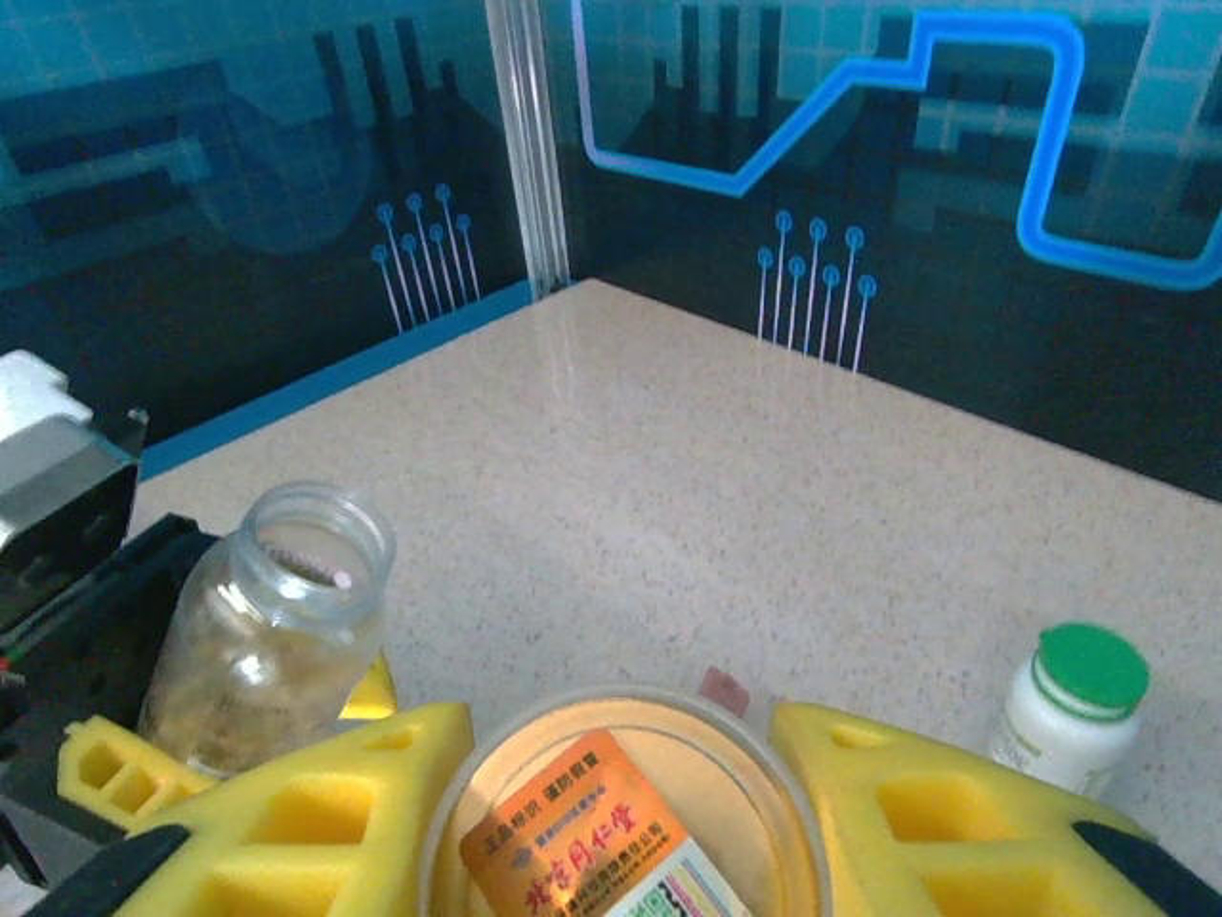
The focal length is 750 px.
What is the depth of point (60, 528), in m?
0.177
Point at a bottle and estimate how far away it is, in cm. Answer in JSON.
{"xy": [273, 639], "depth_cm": 16.9}
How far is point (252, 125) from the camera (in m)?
0.670
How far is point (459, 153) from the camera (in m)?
0.825
